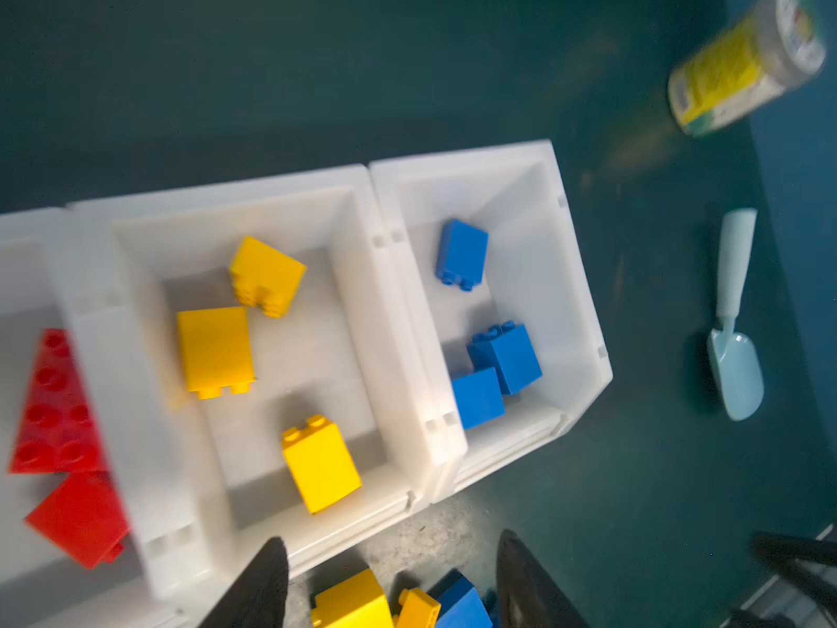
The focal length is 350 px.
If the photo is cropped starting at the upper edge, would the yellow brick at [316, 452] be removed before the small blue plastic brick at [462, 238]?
No.
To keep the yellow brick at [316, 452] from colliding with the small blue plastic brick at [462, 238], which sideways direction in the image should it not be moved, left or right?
Right.
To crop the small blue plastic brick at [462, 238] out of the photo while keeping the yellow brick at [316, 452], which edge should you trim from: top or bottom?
Top.
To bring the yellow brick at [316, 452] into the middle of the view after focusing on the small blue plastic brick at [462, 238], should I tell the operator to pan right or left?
Left.
